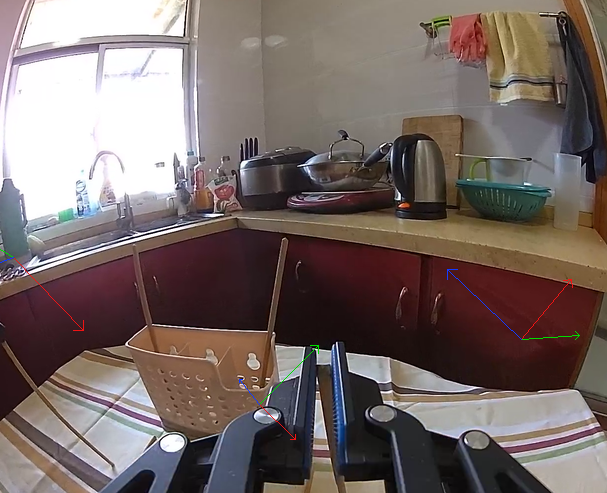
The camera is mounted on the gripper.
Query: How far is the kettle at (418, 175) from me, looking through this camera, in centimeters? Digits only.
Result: 73.0
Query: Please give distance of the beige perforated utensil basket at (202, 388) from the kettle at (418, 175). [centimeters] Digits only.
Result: 68.5
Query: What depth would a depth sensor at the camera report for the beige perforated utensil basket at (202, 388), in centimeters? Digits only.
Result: 30.0
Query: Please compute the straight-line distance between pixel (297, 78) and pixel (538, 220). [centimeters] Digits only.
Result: 138.5
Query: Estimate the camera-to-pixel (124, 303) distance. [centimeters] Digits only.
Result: 82.4
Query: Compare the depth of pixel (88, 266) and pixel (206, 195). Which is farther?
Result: pixel (206, 195)
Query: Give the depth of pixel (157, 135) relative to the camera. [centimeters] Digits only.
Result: 146.4
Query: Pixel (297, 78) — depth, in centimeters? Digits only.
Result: 151.5
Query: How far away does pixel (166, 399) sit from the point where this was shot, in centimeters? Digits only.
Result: 32.1
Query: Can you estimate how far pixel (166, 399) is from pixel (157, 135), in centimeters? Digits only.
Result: 153.9
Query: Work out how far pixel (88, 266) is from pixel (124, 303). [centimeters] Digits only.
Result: 16.9
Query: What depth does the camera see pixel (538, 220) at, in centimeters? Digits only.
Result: 73.0
